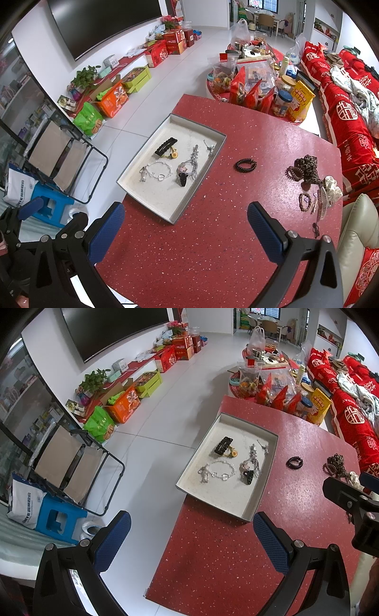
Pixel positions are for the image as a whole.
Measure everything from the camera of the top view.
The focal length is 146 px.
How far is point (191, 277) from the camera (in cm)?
28.3
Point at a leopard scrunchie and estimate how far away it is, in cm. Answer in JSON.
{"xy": [306, 168], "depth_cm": 33.3}
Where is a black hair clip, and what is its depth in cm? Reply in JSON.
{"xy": [165, 146], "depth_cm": 44.1}
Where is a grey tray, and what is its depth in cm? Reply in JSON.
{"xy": [216, 151], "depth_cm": 43.0}
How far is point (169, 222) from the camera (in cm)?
35.7
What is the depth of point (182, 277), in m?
0.285
